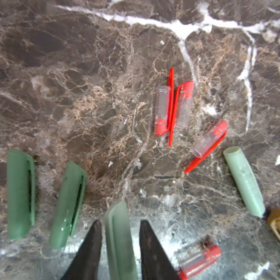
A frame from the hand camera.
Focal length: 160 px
The forward offset of the pale green cap at pixel (x=244, y=184) from the gripper's fingertips along the gripper's pointing direction is four centimetres.
Measured against the claw, the pale green cap at pixel (x=244, y=184) lies right.
